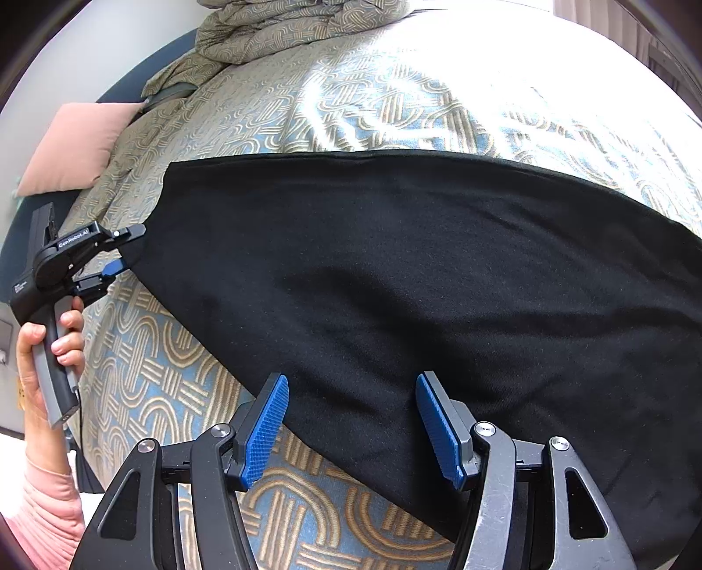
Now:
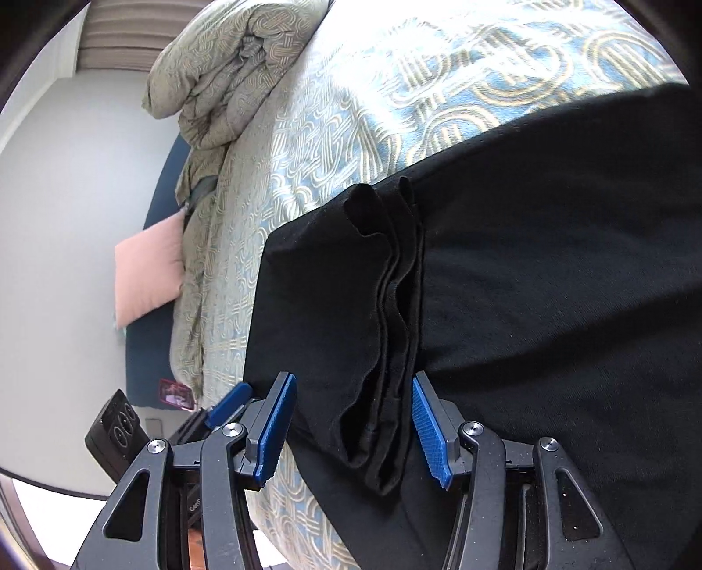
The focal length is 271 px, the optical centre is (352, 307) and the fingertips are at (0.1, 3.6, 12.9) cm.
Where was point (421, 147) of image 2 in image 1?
[517, 157]
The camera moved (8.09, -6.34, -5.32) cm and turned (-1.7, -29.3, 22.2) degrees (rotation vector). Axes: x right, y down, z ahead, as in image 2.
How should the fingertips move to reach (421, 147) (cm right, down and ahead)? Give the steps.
Same point in image 1: (517, 157)
Lens distortion: too large to triangulate
Depth by eye: about 12.6 cm
Right of the camera: about 3.8 cm
Down from the camera: about -8.8 cm
Offset = (right, down, depth) - fingertips = (3.8, -8.8, 12.6) - (0.1, 3.6, 12.9) = (3.7, -12.4, -0.3) cm
Between the fingers? no
